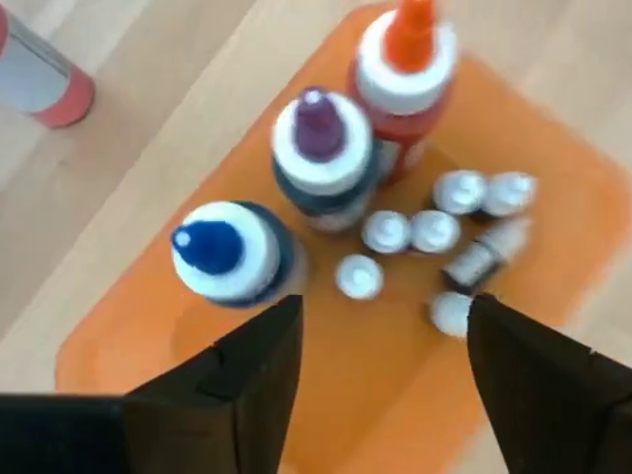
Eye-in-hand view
Prompt: For the orange tray @ column 568, row 210, what's the left/right correction for the gripper, in centimetres? Use signs: + is right.
Response: 10.8

Prompt: Tell me whether the jaws would still fall short of the orange tray @ column 568, row 210 once pushed 8 cm along their axis. Write 1 for yes and 0 for no.
Response: 1

